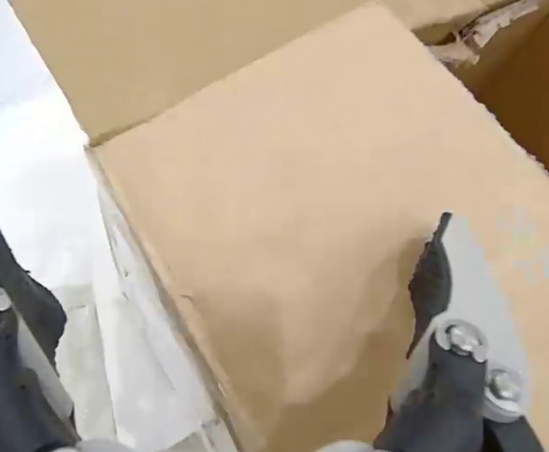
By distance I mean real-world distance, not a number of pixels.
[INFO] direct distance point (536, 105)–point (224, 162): 11.1in
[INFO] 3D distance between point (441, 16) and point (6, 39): 51.8in
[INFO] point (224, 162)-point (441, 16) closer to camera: point (224, 162)
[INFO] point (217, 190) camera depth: 4.2in
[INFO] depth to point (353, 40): 5.4in
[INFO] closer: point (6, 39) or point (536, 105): point (536, 105)
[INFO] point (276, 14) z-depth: 5.5in
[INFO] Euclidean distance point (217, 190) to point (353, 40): 2.8in
